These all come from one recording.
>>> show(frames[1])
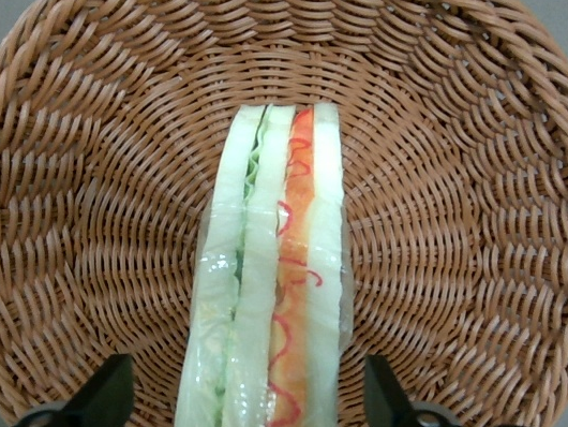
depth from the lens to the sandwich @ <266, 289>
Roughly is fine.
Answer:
5 inches.
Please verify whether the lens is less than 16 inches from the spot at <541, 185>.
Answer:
Yes.
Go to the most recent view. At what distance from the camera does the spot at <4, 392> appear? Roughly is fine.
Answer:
7 inches.
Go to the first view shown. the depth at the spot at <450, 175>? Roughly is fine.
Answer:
8 inches.
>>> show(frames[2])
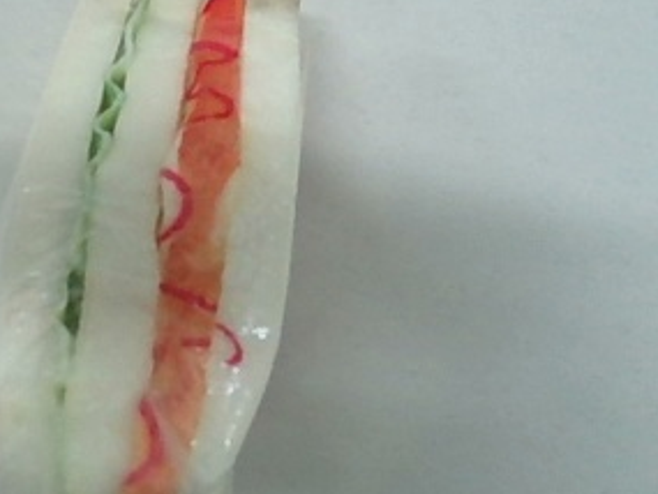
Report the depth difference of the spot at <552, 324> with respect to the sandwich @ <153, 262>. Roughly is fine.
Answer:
4 inches.
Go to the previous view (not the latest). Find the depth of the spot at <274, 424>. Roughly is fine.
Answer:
5 inches.
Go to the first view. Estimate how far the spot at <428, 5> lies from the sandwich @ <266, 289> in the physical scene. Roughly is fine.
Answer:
5 inches.
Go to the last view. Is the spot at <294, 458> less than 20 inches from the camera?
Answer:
Yes.
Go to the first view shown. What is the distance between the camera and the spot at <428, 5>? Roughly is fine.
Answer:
7 inches.
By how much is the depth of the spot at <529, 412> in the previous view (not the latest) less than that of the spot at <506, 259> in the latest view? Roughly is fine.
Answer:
3 inches.
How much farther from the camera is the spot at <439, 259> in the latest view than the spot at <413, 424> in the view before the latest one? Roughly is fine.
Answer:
6 inches.
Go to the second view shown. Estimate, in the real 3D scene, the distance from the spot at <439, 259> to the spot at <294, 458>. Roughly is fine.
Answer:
3 inches.
